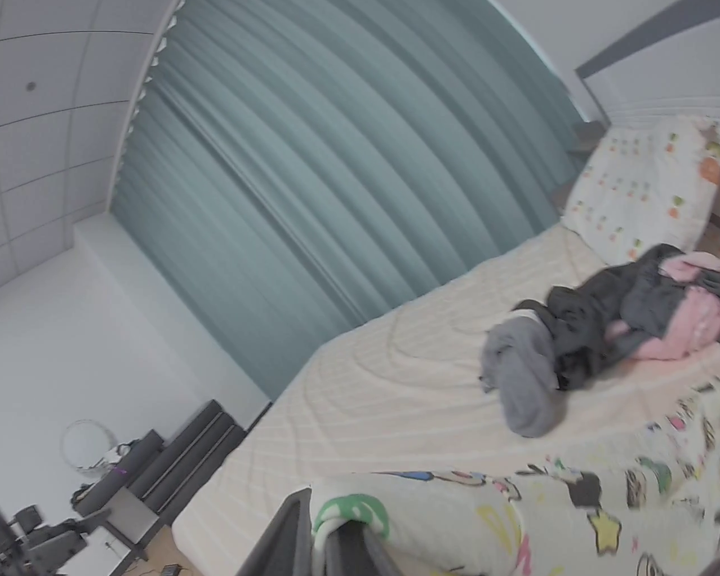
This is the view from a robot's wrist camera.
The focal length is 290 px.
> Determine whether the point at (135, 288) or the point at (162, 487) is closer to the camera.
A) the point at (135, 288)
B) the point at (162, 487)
B
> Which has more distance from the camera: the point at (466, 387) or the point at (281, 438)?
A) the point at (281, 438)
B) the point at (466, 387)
A
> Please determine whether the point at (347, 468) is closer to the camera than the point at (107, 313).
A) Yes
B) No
A
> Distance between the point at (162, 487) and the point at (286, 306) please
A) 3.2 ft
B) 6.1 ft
B
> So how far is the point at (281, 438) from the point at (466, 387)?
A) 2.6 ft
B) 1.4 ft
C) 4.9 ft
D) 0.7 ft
A
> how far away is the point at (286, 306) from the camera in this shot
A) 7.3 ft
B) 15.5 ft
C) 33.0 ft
A
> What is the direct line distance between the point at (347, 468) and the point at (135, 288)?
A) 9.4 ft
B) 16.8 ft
A
